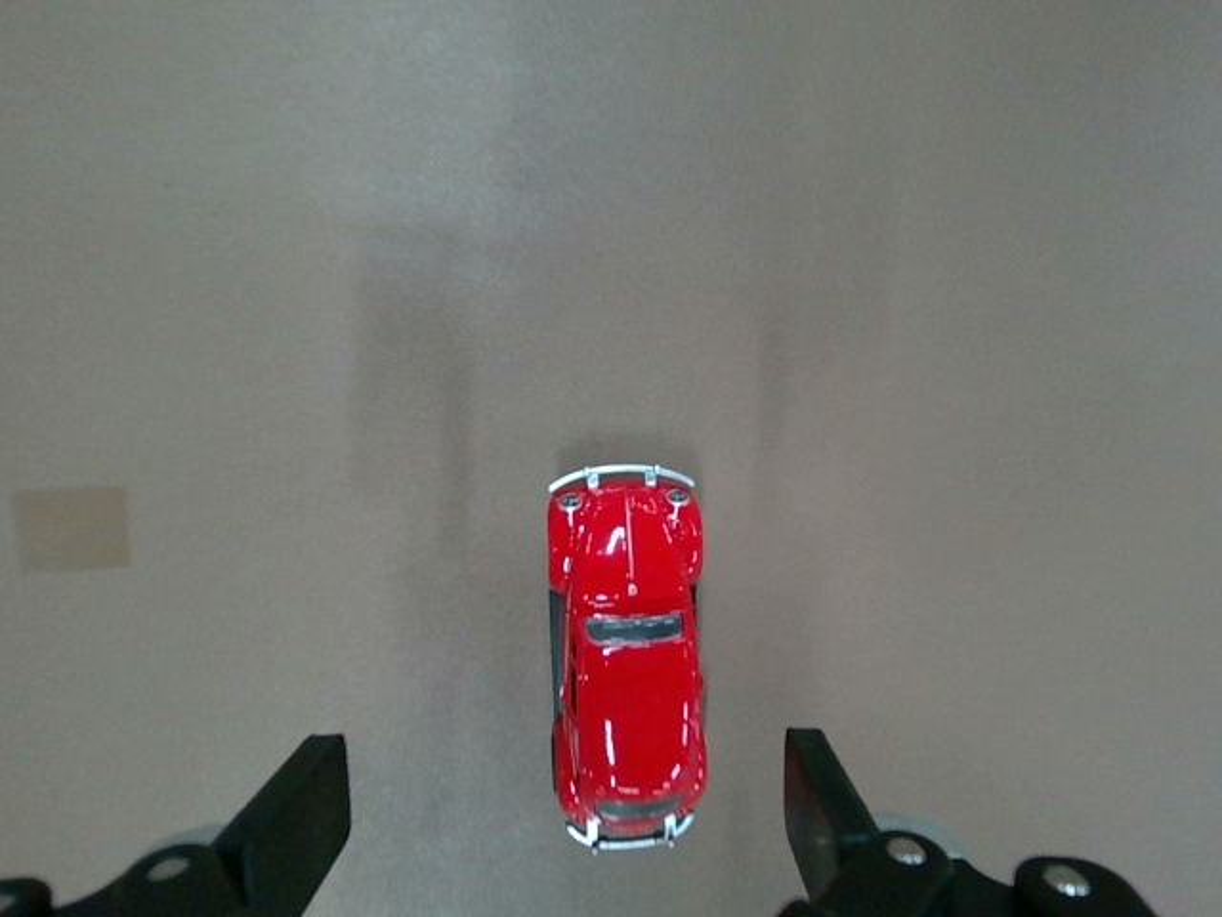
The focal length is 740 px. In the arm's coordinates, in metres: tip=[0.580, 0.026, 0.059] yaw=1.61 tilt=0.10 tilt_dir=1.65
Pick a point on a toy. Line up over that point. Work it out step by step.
Toy: pixel (629, 652)
Going straight down, the gripper lands at: (565, 679)
Gap right in the picture ≈ 0.016 m
Gap up in the picture ≈ 0.009 m
Picture right, in the arm's axes = (cos(yaw), sin(yaw)) = (cos(1.61), sin(1.61)) = (-0.039, 0.999)
Picture up, in the arm's axes = (-sin(yaw), cos(yaw)) = (-0.999, -0.039)
Move = gap right × picture right + gap up × picture up = 0.016 × (-0.039, 0.999) + 0.009 × (-0.999, -0.039) = (-0.010, 0.016) m
Target = tip + move = (0.580, 0.026) + (-0.010, 0.016) = (0.570, 0.042) m
Length of the move = √((-0.010)² + 0.016²) = 0.019 m
Lined up before moving (within 0.02 m)? 0.019 < 0.02, so yes
